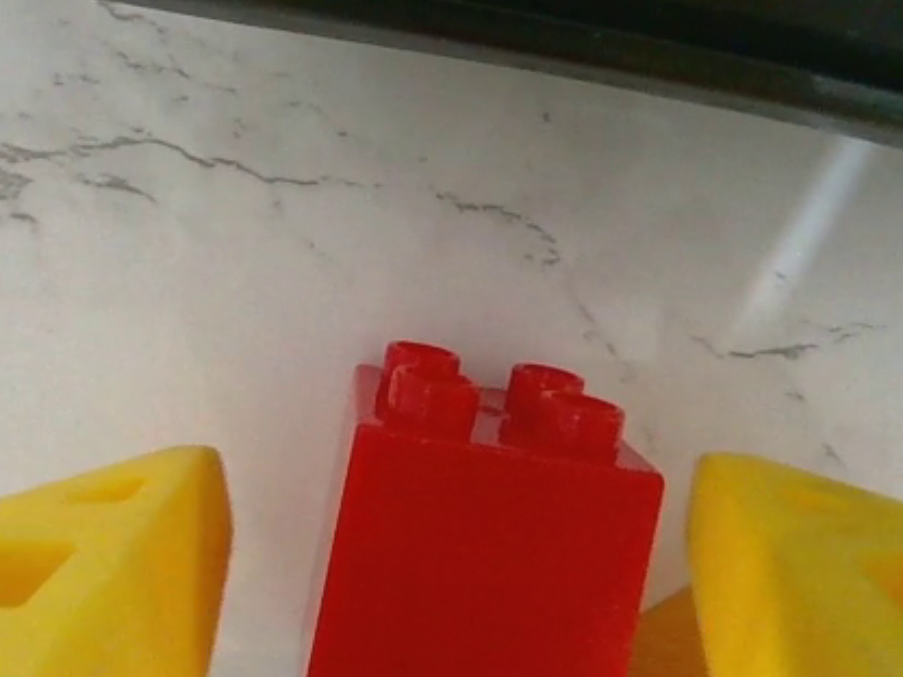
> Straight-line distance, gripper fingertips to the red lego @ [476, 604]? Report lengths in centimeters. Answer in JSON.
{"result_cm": 1.4}
